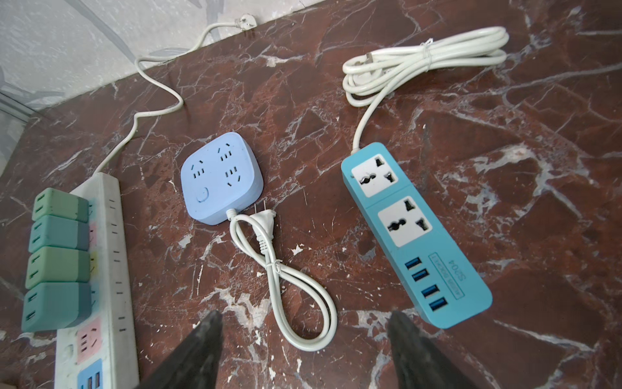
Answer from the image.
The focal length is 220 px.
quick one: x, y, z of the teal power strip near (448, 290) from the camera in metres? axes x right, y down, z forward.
(0.112, 0.069, 0.169)
